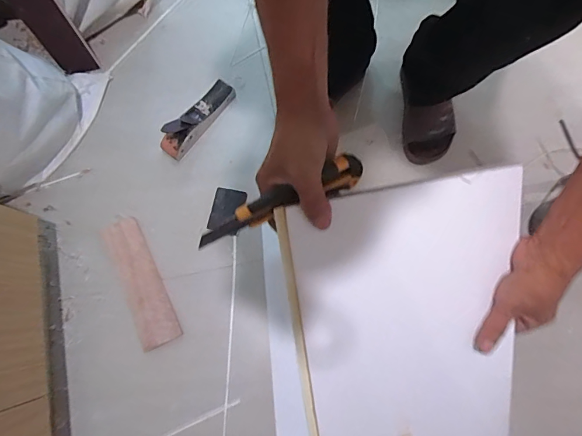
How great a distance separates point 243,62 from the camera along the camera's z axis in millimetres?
919

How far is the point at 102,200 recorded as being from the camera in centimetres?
84.8

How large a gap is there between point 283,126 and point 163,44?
732 millimetres

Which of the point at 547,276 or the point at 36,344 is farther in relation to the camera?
the point at 36,344

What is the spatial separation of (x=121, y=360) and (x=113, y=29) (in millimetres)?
768

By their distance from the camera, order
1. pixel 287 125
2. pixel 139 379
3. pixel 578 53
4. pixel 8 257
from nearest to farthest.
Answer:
pixel 287 125
pixel 8 257
pixel 139 379
pixel 578 53

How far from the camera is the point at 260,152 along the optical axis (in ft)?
2.892

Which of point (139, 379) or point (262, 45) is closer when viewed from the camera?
point (139, 379)

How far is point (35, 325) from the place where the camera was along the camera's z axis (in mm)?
677

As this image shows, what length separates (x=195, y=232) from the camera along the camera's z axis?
0.839m

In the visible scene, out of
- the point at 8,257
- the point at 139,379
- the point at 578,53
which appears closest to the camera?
the point at 8,257

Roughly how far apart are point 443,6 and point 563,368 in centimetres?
87.4

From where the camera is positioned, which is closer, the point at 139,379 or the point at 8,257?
the point at 8,257

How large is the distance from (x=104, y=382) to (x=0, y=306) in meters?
0.248

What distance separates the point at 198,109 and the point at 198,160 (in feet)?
0.375

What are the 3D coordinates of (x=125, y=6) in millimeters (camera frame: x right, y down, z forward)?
(-397, -506, 935)

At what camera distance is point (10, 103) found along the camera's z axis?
0.691m

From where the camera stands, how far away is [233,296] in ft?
2.645

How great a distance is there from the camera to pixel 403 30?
39.89 inches

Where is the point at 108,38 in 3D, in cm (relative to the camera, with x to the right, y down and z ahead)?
(-44.4, -43.6, 94.9)

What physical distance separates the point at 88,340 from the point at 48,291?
0.137 m

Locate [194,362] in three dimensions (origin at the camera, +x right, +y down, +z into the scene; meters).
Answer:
(-0.192, 0.287, 0.781)

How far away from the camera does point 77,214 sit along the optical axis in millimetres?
841
